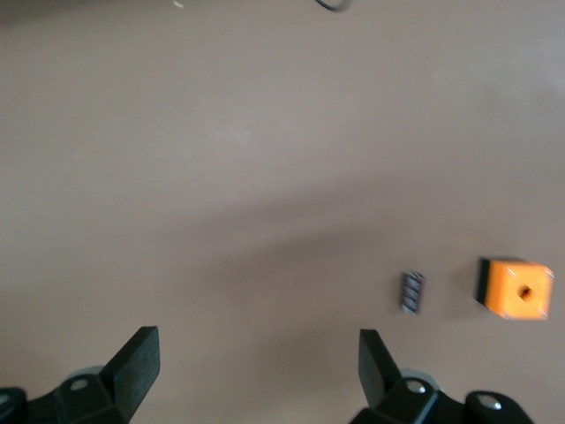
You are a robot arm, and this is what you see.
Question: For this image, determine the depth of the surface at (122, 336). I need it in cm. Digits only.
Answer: 54.3

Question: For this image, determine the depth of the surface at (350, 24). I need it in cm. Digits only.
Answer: 50.2

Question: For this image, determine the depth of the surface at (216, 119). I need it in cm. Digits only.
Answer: 50.7

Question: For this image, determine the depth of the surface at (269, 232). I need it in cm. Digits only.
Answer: 53.6

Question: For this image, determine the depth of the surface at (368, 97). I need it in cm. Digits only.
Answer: 51.7

